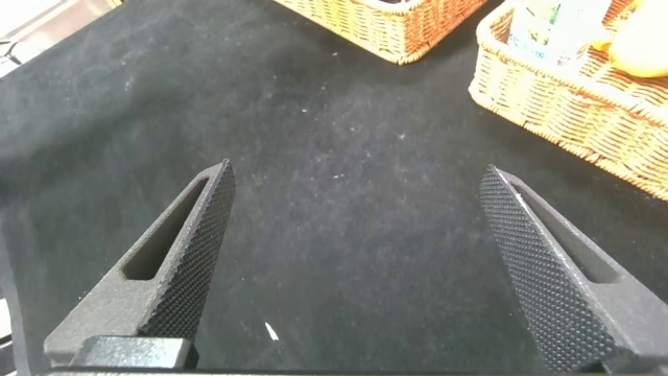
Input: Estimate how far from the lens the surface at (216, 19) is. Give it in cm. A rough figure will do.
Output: 53 cm
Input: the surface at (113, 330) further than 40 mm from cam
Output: Yes
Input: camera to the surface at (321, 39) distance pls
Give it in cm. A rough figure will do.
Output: 44 cm
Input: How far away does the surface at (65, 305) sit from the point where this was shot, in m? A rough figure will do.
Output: 0.32 m
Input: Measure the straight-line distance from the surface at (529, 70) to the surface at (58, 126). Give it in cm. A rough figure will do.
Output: 58 cm
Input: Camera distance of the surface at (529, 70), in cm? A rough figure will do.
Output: 26 cm
